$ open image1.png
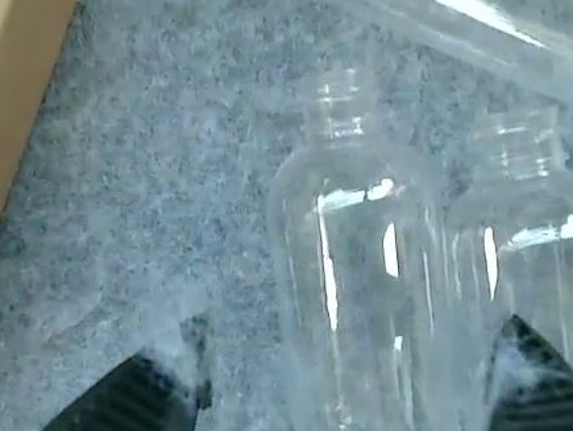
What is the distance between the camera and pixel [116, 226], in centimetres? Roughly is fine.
Its depth is about 16 cm.

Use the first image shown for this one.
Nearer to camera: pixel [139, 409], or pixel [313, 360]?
It looks like pixel [139, 409] is nearer.

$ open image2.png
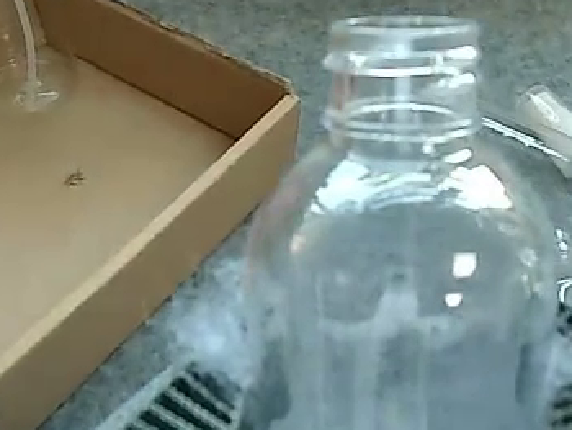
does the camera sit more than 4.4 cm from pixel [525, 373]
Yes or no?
yes

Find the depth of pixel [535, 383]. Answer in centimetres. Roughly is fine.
Somewhere near 10 cm.

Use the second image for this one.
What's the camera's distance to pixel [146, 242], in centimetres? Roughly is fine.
23 cm or so.

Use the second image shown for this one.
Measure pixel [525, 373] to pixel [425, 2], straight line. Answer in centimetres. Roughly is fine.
Just about 32 cm.

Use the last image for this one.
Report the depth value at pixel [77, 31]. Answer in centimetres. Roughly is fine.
Roughly 34 cm.

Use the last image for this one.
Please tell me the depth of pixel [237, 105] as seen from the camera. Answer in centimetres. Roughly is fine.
Somewhere near 30 cm.

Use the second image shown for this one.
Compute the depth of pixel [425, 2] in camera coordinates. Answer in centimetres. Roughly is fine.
Its depth is about 39 cm.

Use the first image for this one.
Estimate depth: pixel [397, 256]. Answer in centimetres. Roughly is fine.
16 cm, roughly.

